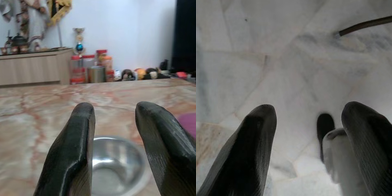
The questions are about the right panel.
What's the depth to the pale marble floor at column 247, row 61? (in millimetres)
724 mm
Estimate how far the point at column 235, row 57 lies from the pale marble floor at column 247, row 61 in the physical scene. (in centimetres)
6.2 cm
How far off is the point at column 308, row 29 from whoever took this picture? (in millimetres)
706 mm
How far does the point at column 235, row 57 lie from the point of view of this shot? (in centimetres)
73.5 cm
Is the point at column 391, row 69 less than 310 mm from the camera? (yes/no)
No
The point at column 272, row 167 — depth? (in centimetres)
68.7 cm
